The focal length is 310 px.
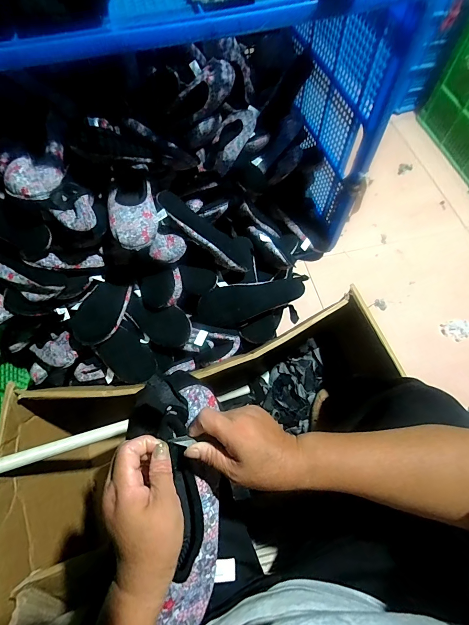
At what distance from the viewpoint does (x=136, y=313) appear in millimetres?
740

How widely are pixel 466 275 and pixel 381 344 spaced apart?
2.183ft

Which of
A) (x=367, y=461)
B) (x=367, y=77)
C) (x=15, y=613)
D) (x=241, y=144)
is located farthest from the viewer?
(x=241, y=144)

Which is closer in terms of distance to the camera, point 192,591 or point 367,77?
point 192,591

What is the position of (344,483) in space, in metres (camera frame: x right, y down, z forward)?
(0.112, 0.174, 0.317)

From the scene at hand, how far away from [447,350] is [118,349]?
92.0 centimetres

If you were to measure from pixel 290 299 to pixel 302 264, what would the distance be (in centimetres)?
31.5

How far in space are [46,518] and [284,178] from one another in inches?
39.40

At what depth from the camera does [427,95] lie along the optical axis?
53.08 inches

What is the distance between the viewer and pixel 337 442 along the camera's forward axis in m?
0.34

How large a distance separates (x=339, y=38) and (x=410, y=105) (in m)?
0.90

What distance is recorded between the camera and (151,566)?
265mm

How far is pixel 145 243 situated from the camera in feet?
2.13

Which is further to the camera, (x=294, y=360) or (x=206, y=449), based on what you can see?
(x=294, y=360)

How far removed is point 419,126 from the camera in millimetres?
1374

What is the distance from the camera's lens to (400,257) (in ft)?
3.38

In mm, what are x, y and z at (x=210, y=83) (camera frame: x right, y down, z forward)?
(-61, -584, 797)

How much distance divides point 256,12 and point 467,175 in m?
1.20

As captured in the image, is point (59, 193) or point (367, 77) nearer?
point (59, 193)

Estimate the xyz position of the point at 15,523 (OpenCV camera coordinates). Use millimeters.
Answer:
(-380, 368, 544)

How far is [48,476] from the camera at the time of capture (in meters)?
0.63

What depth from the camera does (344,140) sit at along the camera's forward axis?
83.0 cm

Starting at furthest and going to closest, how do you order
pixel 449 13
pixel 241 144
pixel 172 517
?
pixel 449 13
pixel 241 144
pixel 172 517
